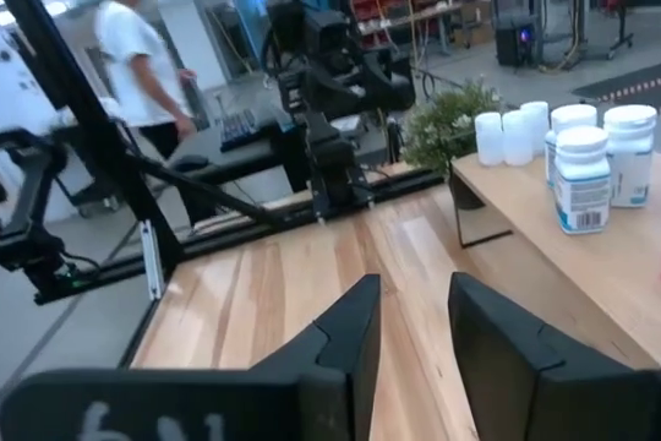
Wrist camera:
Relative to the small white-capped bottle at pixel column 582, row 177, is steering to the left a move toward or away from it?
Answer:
away from
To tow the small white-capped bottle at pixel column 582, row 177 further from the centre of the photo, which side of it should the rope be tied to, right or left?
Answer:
right
